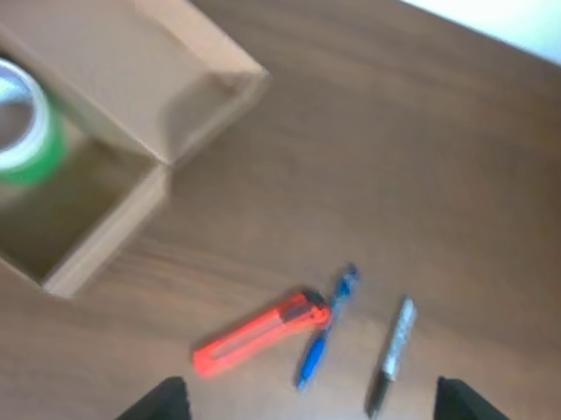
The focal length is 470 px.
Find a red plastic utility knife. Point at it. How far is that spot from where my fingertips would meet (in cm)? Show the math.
Where the fingertips would meet: pixel (314, 400), depth ≈ 9.5 cm
Red plastic utility knife: pixel (301, 314), depth ≈ 49.5 cm
Ahead = object depth - fingertip depth = 49.5 - 9.5 = 40.0 cm
Right of the fingertips ≈ -1.5 cm
Down from the fingertips ≈ 5.5 cm
Distance = √(ahead² + right² + down²) = √(40.0² + (-1.5)² + 5.5²) = 40.4 cm
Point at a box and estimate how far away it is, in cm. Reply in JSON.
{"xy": [148, 78], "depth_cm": 41.3}
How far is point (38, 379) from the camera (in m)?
0.41
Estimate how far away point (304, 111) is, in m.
0.55
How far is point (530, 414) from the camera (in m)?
0.56
